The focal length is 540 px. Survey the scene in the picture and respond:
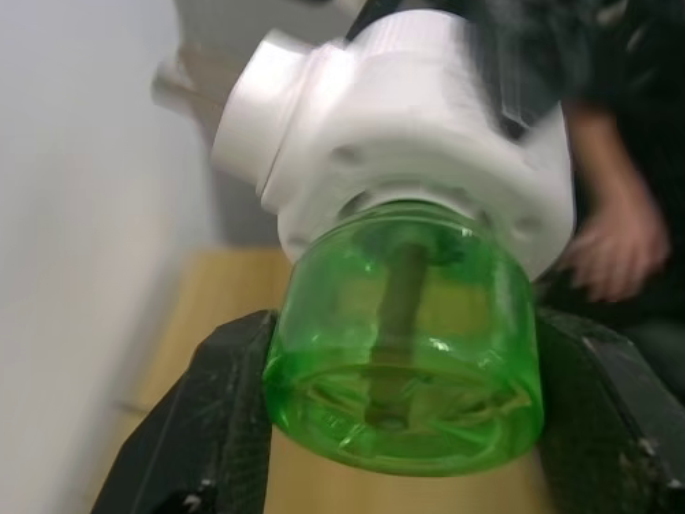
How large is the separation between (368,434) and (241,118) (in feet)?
0.196

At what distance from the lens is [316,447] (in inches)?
3.47

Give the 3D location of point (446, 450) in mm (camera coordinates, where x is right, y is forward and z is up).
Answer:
(17, 86, -31)

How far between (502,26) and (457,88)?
0.013 meters

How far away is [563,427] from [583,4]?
79 mm

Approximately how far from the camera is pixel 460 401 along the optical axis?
0.251 feet

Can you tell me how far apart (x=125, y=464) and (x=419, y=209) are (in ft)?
0.172

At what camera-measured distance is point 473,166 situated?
0.089m

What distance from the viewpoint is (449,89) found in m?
0.092

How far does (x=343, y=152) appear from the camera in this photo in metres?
0.095

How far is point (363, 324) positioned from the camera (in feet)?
0.240

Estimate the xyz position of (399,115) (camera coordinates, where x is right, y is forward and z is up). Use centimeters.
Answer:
(0.9, 8.8, 2.3)

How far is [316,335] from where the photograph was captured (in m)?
0.074

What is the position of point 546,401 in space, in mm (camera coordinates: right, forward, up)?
(31, 81, -22)

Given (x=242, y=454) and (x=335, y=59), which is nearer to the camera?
(x=242, y=454)

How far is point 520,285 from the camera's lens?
83 mm

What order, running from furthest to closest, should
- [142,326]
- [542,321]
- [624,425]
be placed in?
[142,326], [542,321], [624,425]

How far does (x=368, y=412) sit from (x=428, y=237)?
28mm

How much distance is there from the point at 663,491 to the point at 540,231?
0.051 m

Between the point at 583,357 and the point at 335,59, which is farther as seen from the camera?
the point at 335,59

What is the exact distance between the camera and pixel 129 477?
60 millimetres

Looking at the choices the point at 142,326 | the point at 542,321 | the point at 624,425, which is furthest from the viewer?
the point at 142,326
